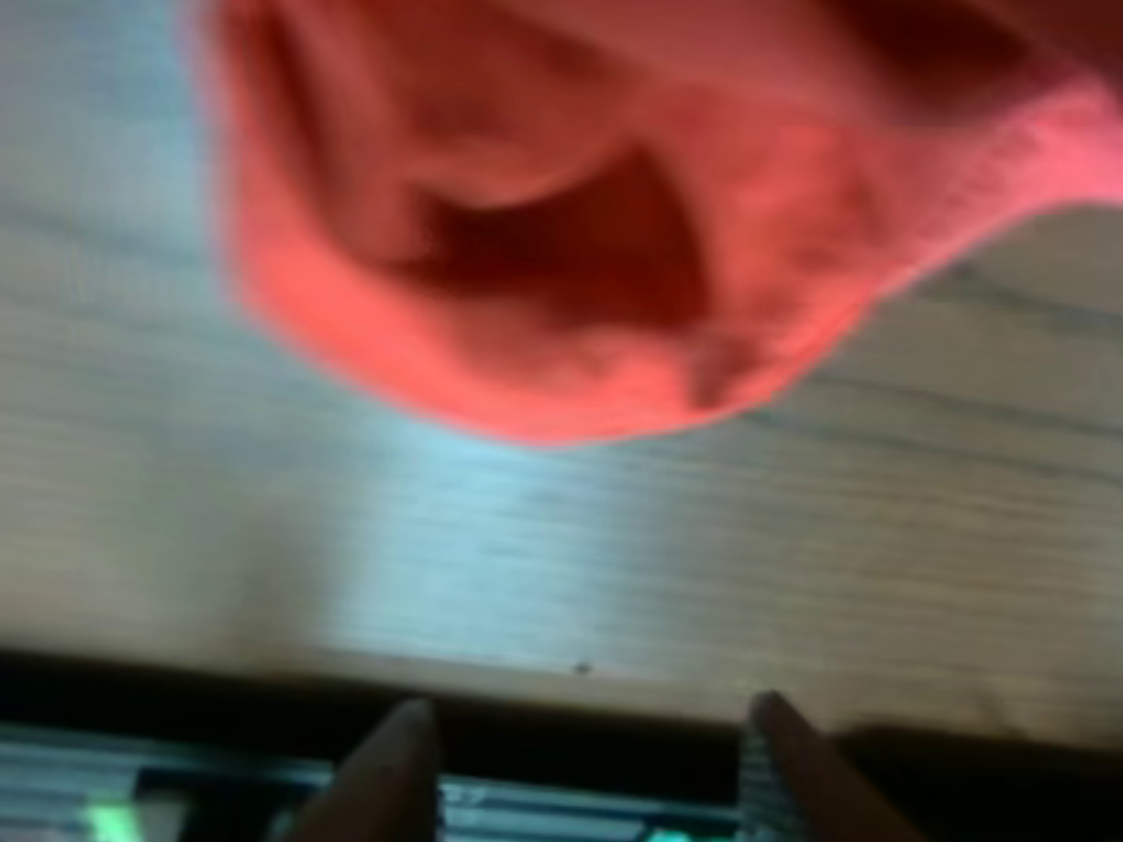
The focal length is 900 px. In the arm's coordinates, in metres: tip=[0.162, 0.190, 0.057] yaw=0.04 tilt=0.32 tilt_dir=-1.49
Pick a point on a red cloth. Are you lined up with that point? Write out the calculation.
Red cloth: pixel (604, 160)
Going straight down, the gripper lands at: (582, 350)
Offset right in the picture ~ 0.003 m
Offset up in the picture ~ 0.040 m
Picture right, in the arm's axes = (cos(yaw), sin(yaw)) = (cos(0.04), sin(0.04)) = (0.999, 0.040)
Picture up, in the arm's axes = (-sin(yaw), cos(yaw)) = (-0.040, 0.999)
Move = offset right * picture right + offset up * picture up = 0.003 * (0.999, 0.040) + 0.040 * (-0.040, 0.999) = (0.001, 0.040) m
New position = tip + move = (0.162, 0.190) + (0.001, 0.040) = (0.163, 0.230) m
Length of the move = sqrt(0.001**2 + 0.040**2) = 0.040 m
Lined up (within 0.02 m)? 0.040 >= 0.02, so no
